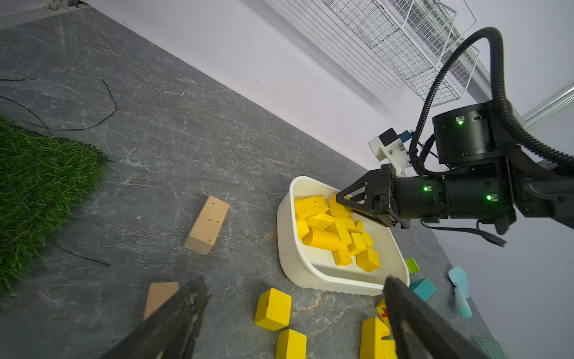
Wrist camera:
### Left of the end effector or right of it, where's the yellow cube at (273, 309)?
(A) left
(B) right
A

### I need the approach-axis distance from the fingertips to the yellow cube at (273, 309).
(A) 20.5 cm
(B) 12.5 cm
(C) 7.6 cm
C

